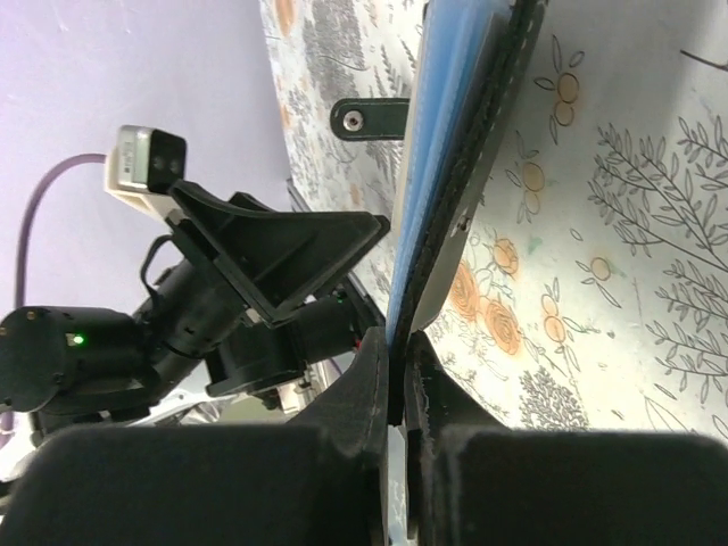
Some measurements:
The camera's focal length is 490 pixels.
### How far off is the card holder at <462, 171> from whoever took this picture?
10.3 centimeters.

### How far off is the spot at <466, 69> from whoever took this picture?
9.6 centimeters.

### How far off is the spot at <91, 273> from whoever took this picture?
71.1 centimeters.

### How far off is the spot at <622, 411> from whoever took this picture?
16.5 centimeters.

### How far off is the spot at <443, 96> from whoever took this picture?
10.0 centimeters.

